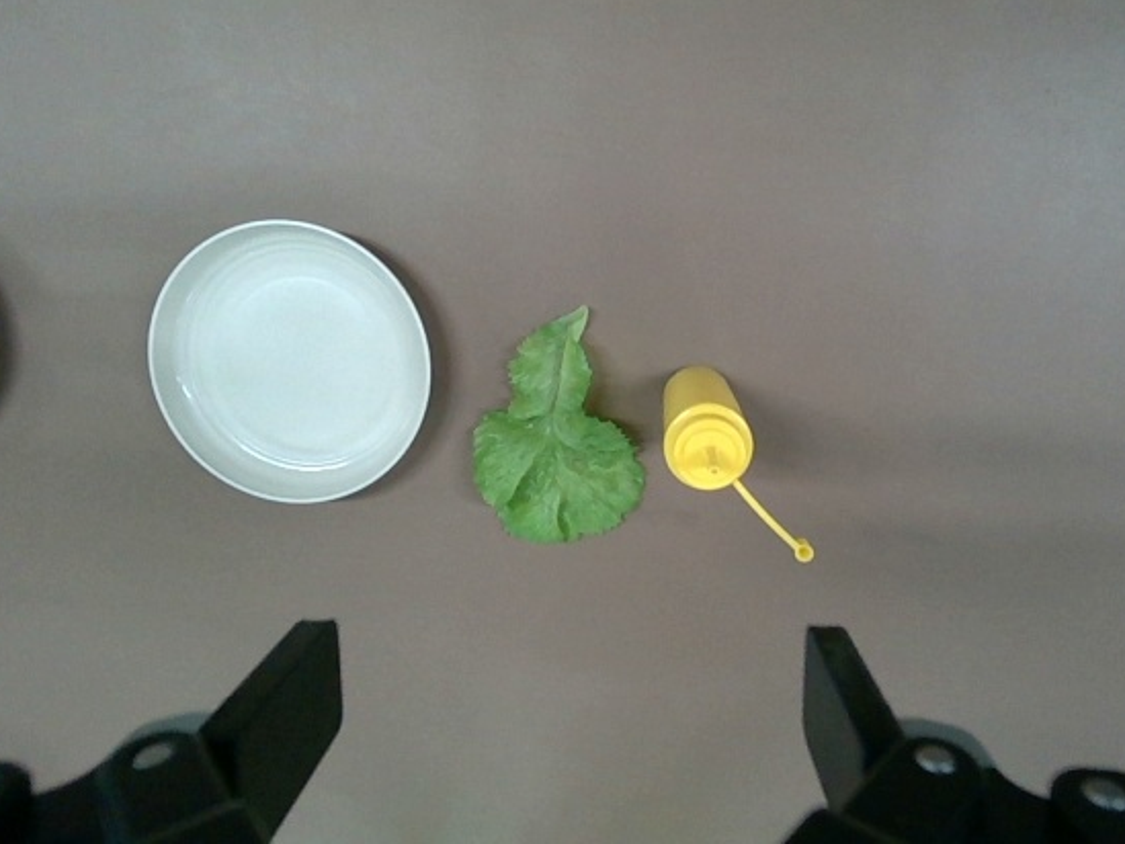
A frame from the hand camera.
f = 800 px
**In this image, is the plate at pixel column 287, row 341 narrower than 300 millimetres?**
Yes.

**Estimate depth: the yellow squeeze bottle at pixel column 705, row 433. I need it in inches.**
Around 16.3 inches.

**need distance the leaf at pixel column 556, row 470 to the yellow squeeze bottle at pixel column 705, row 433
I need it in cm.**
Around 18.0 centimetres.

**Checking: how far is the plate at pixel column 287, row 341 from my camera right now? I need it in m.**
Around 0.562 metres.

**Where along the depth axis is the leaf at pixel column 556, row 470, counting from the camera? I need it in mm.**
Around 562 millimetres.

